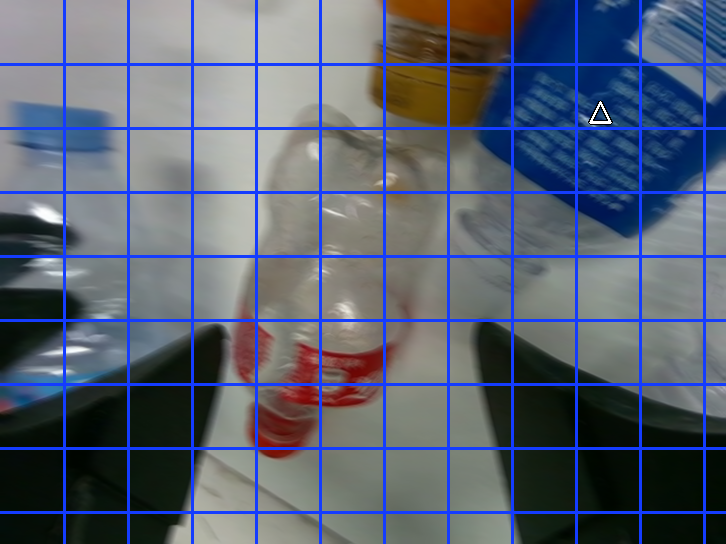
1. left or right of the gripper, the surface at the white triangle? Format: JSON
{"value": "right"}
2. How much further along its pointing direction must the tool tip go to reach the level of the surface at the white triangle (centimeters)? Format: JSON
{"value_cm": 1.2}
